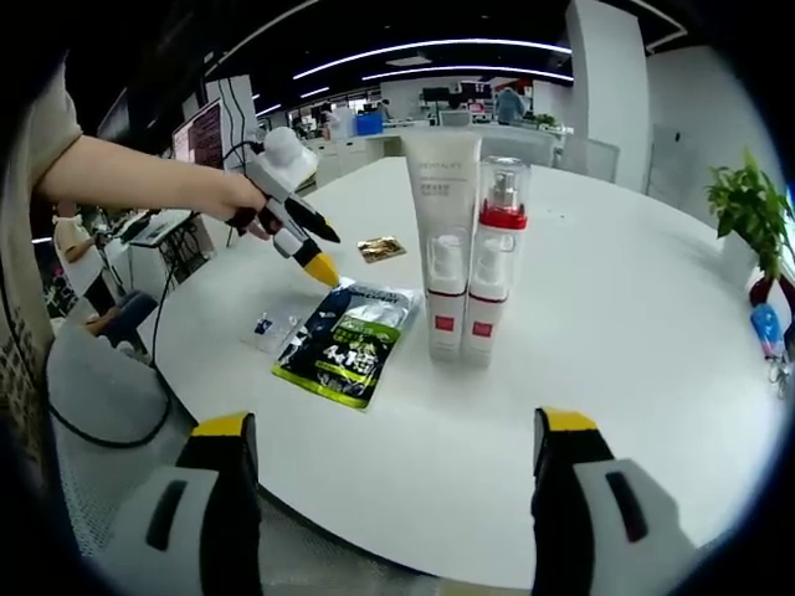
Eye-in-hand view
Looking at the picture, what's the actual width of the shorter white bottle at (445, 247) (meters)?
0.03
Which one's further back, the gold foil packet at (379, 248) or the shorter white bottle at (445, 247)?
gold foil packet
